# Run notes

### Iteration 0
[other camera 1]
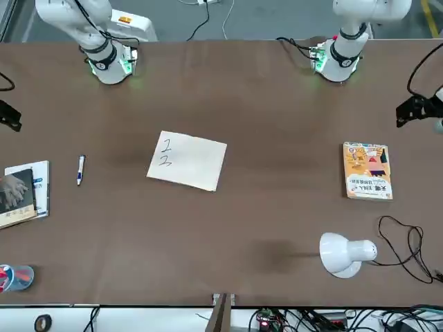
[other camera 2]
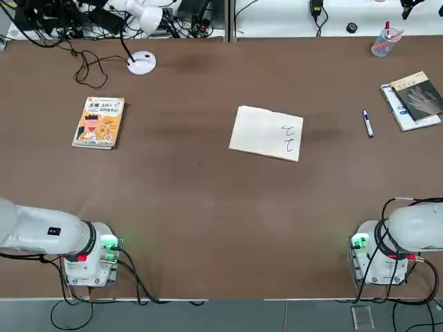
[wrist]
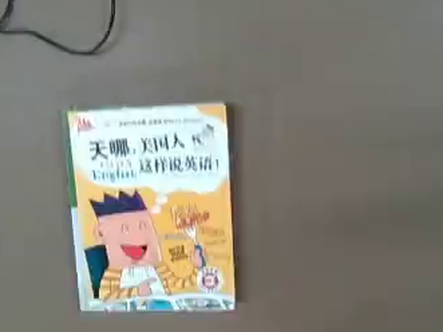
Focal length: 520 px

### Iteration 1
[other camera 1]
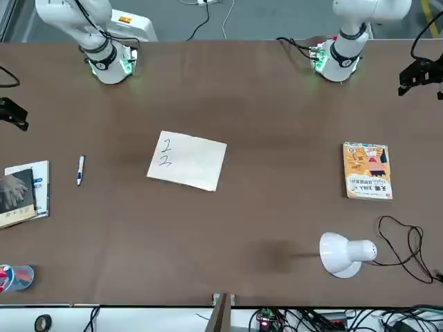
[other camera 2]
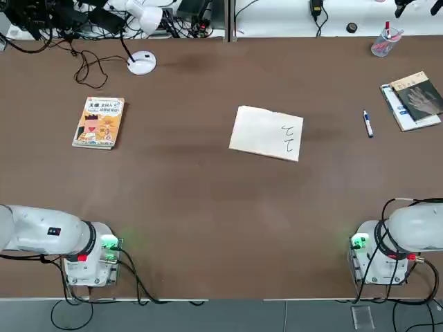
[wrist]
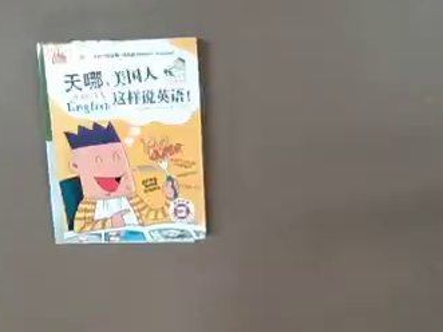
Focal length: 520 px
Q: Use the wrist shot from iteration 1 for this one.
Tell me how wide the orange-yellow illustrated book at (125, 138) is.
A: 18.1 cm
